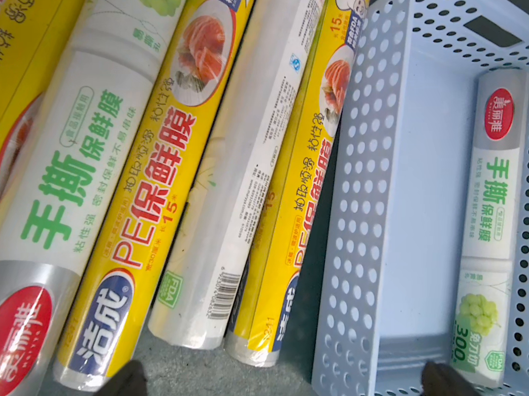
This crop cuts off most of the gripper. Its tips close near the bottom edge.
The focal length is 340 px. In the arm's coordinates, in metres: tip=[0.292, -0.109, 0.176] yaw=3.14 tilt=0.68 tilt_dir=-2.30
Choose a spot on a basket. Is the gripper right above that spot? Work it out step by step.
Basket: at (421, 61)
Spot straight below the gripper: (190, 284)
Offset right in the picture: about 0.239 m
Offset up in the picture: about 0.177 m
Picture right, in the arm's axes = (cos(yaw), sin(yaw)) = (cos(3.14), sin(3.14)) = (-1.000, 0.002)
Picture up, in the arm's axes = (-sin(yaw), cos(yaw)) = (-0.002, -1.000)
Move = offset right * picture right + offset up * picture up = 0.239 * (-1.000, 0.002) + 0.177 * (-0.002, -1.000) = (-0.239, -0.177) m
Target = tip + move = (0.292, -0.109) + (-0.239, -0.177) = (0.053, -0.286) m
Distance to move = sqrt((-0.239)^2 + (-0.177)^2) = 0.297 m
Lined up (within 0.02 m)? 0.297 >= 0.02, so no
